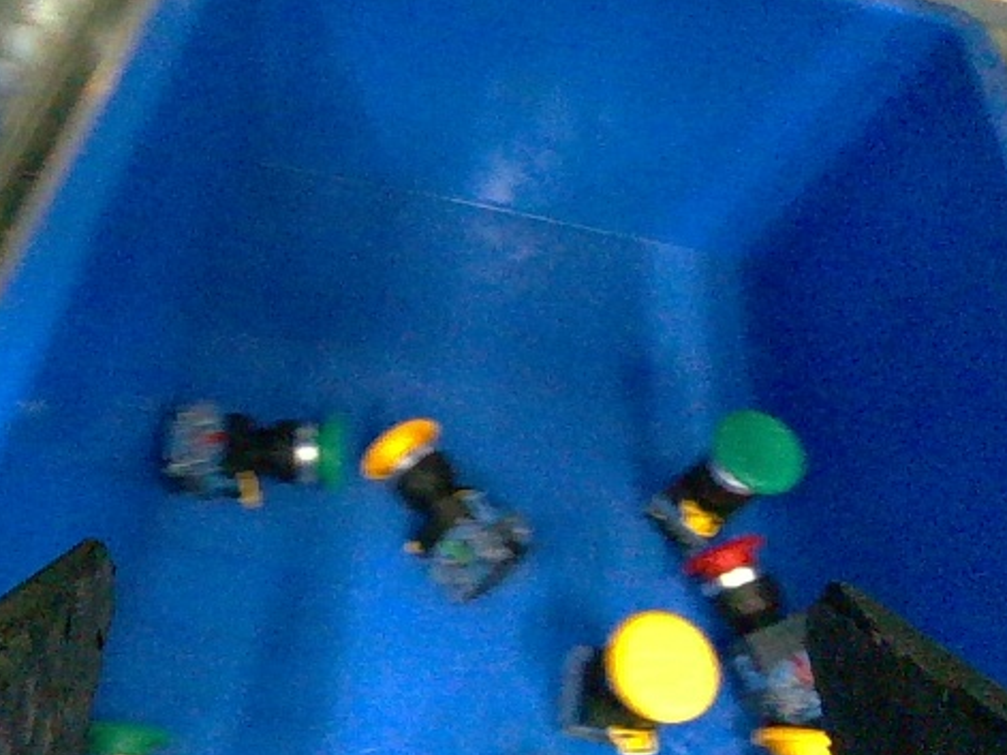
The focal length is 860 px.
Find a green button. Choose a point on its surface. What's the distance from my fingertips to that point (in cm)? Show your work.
Where the fingertips would meet: pixel (459, 579), depth ≈ 10.2 cm
Green button: pixel (757, 450), depth ≈ 36.0 cm
Ahead = object depth - fingertip depth = 36.0 - 10.2 = 25.8 cm
Right of the fingertips ≈ 14.9 cm
Down from the fingertips ≈ 0.0 cm
Straight-line distance = √(ahead² + right² + down²) = √(25.8² + 14.9² + 0.0²) = 29.8 cm
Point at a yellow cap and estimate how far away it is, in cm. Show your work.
Position in the image: (663, 666)
Edges: (625, 705), (699, 631)
Size in pixels = √((699 - 625)² + (705 - 631)²) = 105 px
Real size ≈ 3.9 cm
Distance = focal length · real size / size in pixels = 860 · 3.9 / 105 = 31.9 cm
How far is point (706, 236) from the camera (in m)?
0.504
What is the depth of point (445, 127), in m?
0.474
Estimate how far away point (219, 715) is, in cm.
33.4
